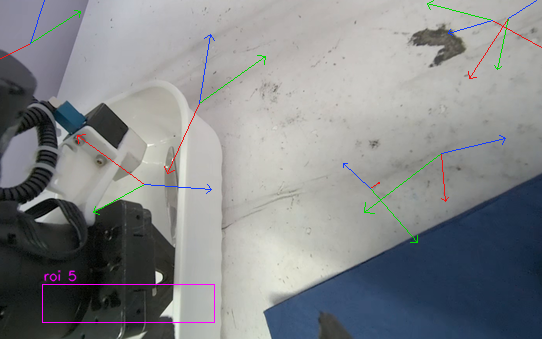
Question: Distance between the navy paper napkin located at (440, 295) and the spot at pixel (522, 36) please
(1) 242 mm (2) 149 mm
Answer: 2

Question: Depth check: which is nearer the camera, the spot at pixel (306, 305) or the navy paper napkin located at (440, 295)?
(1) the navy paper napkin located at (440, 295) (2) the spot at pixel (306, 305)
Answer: 1

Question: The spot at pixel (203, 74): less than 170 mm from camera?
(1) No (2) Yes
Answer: 1

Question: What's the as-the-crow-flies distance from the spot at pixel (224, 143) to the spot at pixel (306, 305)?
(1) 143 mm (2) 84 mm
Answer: 1

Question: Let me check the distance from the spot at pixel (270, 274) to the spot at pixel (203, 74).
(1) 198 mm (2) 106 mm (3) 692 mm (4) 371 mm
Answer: 1

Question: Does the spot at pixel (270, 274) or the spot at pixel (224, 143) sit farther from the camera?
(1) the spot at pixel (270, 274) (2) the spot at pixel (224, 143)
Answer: 2

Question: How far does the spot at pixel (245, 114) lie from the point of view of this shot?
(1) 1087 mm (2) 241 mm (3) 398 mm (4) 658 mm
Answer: 2

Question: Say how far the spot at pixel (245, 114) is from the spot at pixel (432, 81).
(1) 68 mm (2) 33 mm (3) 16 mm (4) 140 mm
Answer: 4

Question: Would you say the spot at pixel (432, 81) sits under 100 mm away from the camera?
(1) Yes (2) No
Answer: 2

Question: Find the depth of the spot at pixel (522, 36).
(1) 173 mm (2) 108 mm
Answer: 1

